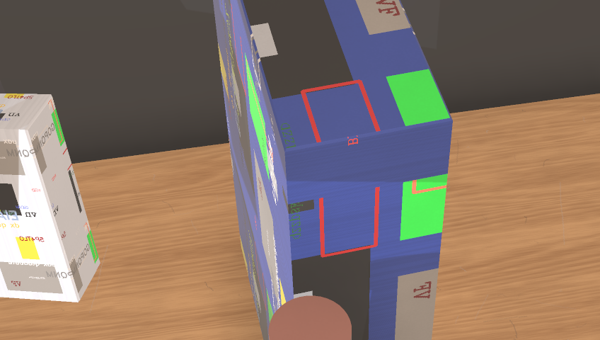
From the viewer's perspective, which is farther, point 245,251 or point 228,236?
point 228,236

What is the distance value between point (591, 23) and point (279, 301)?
14.44 inches

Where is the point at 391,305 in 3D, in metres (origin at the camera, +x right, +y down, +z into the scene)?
(0.038, 0.056, 0.471)

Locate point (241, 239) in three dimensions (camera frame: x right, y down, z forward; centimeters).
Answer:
(-3.6, 4.3, 71.0)

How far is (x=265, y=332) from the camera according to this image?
0.651m

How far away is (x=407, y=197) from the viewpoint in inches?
16.58

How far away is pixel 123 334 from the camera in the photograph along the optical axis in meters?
0.690

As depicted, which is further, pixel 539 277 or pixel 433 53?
pixel 433 53

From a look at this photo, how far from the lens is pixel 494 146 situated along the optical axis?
782 mm

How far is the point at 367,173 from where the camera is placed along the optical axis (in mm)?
406

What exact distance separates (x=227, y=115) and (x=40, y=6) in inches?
6.02

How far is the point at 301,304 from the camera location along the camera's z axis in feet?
1.379

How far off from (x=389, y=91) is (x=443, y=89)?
407mm

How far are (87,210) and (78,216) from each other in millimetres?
273

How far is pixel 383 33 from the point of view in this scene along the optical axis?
1.394 ft

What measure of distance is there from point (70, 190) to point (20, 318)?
248mm

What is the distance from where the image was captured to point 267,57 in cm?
41.8

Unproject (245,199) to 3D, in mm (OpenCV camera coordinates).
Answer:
(-29, 16, 610)

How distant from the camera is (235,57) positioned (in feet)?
1.665

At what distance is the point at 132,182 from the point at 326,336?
1.257 ft

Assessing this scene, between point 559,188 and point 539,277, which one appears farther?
point 559,188
